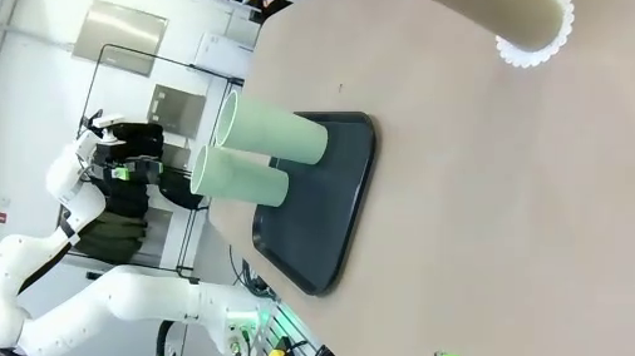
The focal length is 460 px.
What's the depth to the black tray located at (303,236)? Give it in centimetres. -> 71.4 cm from the camera.
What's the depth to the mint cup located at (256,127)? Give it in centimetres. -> 63.4 cm from the camera.
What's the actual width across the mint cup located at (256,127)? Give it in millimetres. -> Around 69 mm across.
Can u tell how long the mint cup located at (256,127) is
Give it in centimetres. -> It's 17.1 cm long.
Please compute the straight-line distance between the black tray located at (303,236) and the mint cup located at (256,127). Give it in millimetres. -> The distance is about 186 mm.
